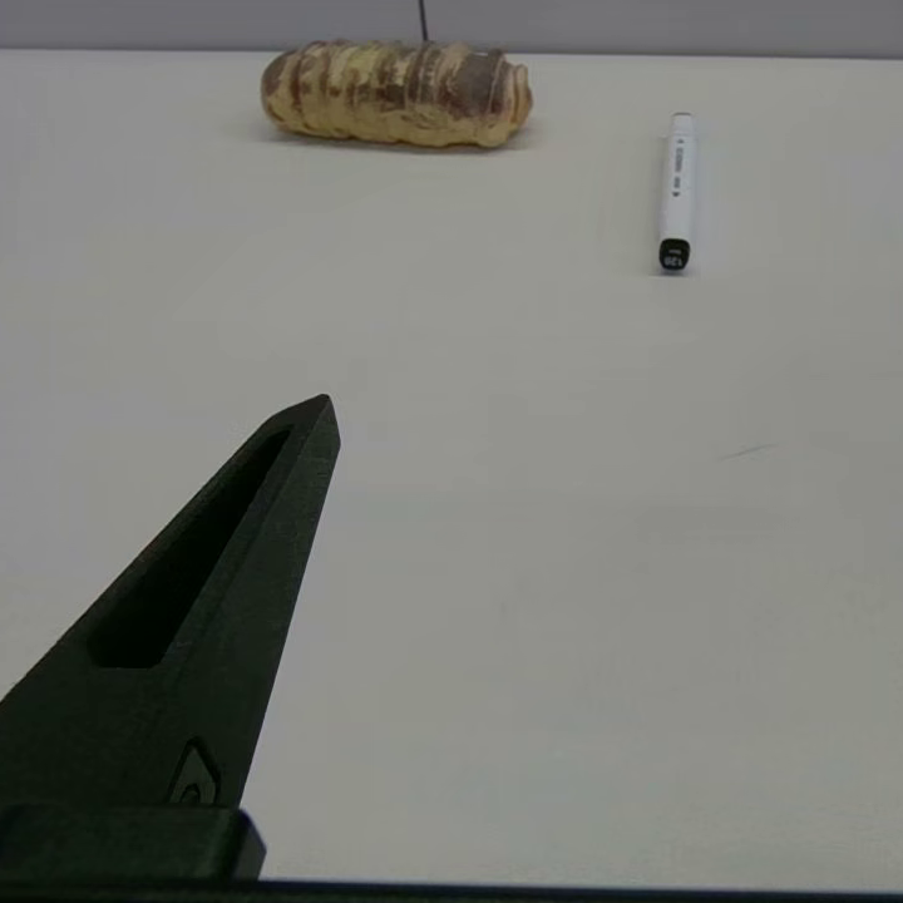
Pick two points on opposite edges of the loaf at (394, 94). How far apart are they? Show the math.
Actual span ≈ 15.6 cm
Edge pixels: (260, 92), (530, 97)
Span in the image = √((530 - 260)² + (97 - 92)²) = 270 px
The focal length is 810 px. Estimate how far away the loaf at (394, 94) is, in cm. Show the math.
Distance from the camera = focal length × actual span / span in the image = 810 × 15.6 / 270 = 46.8 cm
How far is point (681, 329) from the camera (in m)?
0.339
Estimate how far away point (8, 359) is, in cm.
32.8
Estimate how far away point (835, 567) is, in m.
0.248
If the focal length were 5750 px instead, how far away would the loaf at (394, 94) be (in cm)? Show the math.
Distance from the camera = focal length × actual span / span in the image = 5750 × 15.6 / 270 = 332.2 cm
